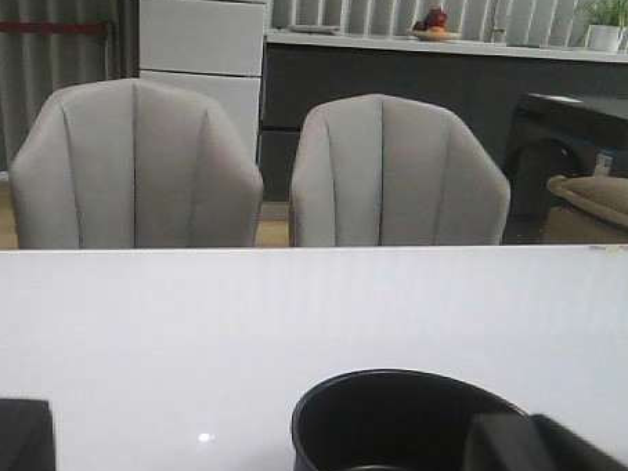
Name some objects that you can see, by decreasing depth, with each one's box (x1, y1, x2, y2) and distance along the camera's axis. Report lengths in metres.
- beige upholstered chair: [289, 94, 509, 246]; 1.463 m
- beige upholstered chair: [10, 79, 263, 249]; 1.394 m

